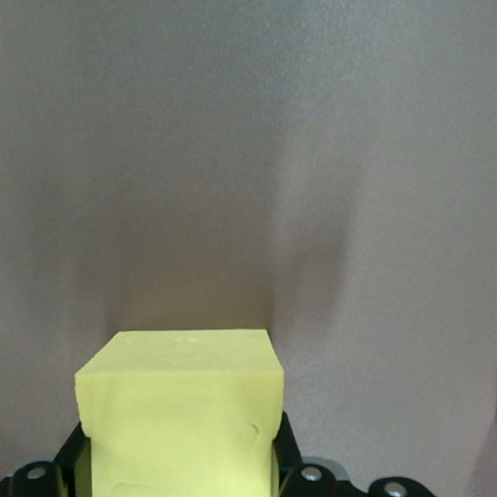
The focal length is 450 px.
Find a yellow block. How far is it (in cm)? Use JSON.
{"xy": [180, 406], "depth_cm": 13.4}
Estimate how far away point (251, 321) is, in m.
0.19
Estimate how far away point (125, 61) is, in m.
0.17
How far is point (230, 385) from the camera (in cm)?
13.3
